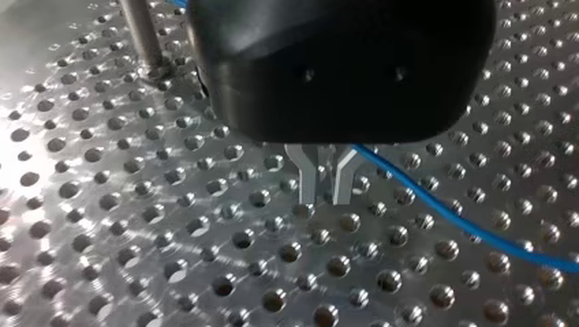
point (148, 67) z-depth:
218 mm
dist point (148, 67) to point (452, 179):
162 mm
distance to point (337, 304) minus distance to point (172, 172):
-33 mm
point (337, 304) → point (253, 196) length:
58 mm
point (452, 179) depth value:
189 mm
